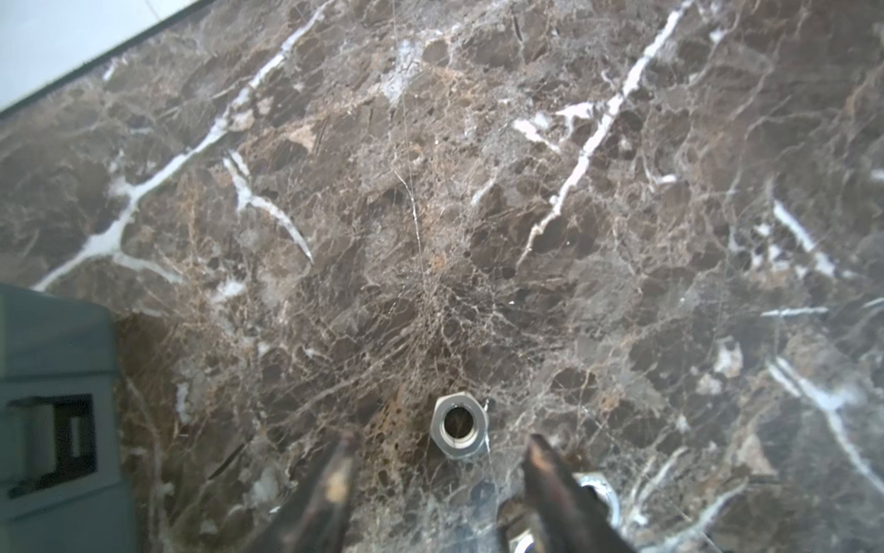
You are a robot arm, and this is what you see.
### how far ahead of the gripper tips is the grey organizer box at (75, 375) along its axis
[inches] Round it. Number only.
1

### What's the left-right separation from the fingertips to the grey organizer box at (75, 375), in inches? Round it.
5 to the left

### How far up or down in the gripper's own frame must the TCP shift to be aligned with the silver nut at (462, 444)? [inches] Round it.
1 down

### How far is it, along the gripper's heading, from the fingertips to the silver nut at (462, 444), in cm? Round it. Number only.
2

